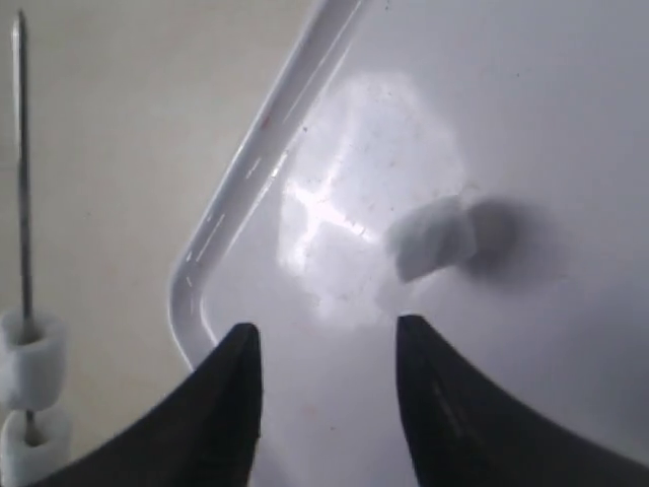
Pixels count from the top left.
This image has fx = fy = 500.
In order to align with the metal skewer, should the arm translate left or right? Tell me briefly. Left, no doubt.
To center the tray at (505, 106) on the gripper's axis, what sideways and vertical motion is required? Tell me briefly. Move the gripper 2.2 inches right and 2.1 inches up.
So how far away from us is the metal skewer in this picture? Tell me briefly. Its depth is about 16.8 inches.
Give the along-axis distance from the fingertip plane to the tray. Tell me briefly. I'd say 2.2 inches.
